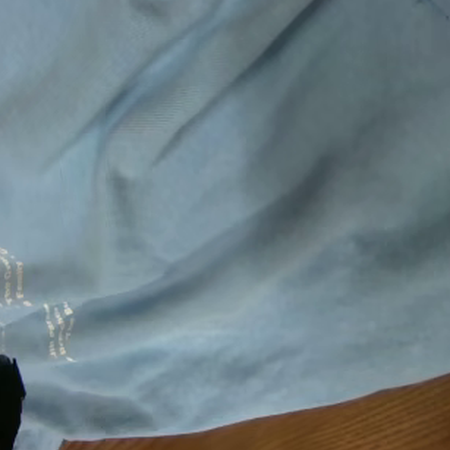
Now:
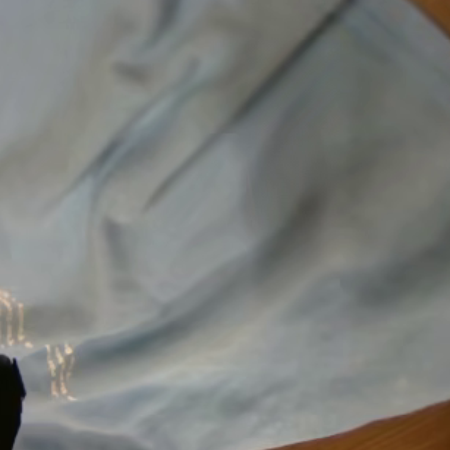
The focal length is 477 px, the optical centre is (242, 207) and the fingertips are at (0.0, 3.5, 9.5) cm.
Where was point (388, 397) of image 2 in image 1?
[399, 365]
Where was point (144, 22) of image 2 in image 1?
out of view
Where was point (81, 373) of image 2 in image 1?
[80, 333]
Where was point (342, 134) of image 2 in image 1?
[369, 84]
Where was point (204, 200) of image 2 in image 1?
[218, 153]
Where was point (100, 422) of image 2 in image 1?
[98, 385]
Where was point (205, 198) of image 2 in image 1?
[219, 152]
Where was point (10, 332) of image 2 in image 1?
[9, 290]
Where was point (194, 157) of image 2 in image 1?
[209, 106]
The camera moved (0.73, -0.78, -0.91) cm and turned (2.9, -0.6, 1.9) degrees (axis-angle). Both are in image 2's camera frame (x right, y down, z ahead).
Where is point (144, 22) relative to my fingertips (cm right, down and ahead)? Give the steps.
Same point in image 1: out of view, so can't triangulate
Depth ≈ 16.0 cm
Right of the camera = (x - centre x) · depth / focal length = (144 - 242) · 16.0 / 477 = -3.3 cm
Down from the camera = (y - centre y) · depth / focal length = (22 - 207) · 16.0 / 477 = -6.2 cm
Offset = (right, down, depth) - fingertips = (-3.3, -6.2, 16.0) - (0.0, 3.5, 9.5) = (-3.3, -9.7, 6.5) cm
Between the fingers? no
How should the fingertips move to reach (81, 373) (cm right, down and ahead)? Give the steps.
Same point in image 1: (80, 333)
Lens distortion: small
Corrected for the turn = (80, 333) rotated by (-2.9, 0.6, -1.9) degrees = (88, 364)
Disparity in y = 364 - 373 = -9 px, too small to triangulate
Depth ≈ 28.0 cm
Right of the camera = (x - centre x) · depth / focal length = (81 - 242) · 28.0 / 477 = -9.5 cm
Down from the camera = (y - centre y) · depth / focal length = (373 - 207) · 28.0 / 477 = 9.7 cm
Offset = (right, down, depth) - fingertips = (-9.5, 9.7, 28.0) - (0.0, 3.5, 9.5) = (-9.5, 6.2, 18.5) cm
Between the fingers? no
